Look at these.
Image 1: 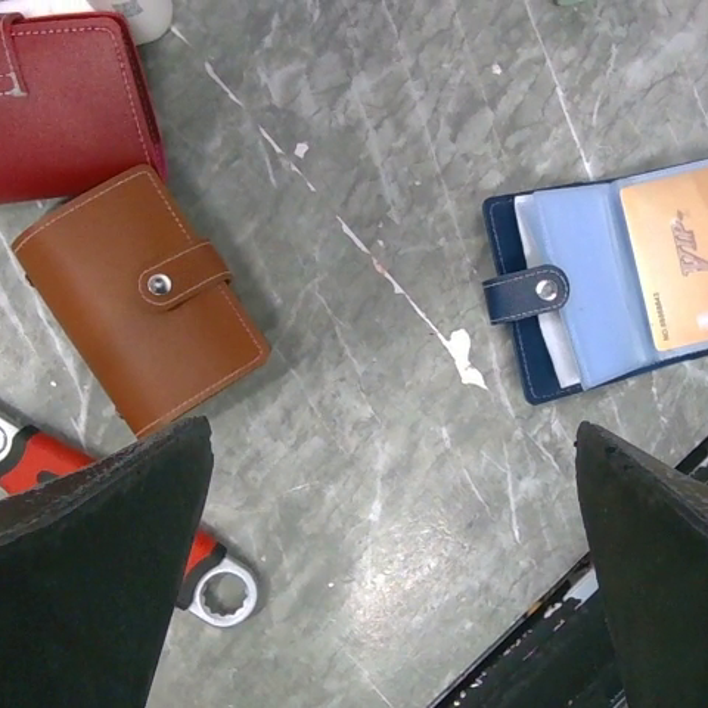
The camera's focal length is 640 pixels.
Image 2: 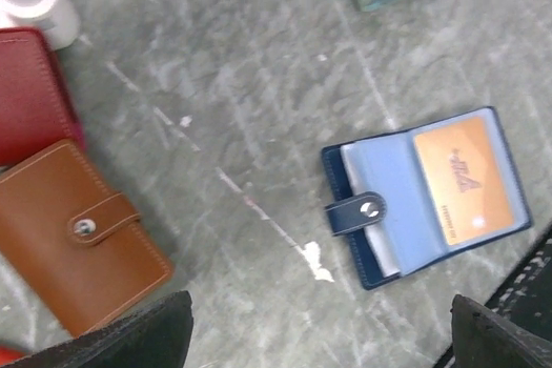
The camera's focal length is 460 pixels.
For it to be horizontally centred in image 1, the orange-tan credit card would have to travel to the left.
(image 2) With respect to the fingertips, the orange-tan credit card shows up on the right side of the frame.
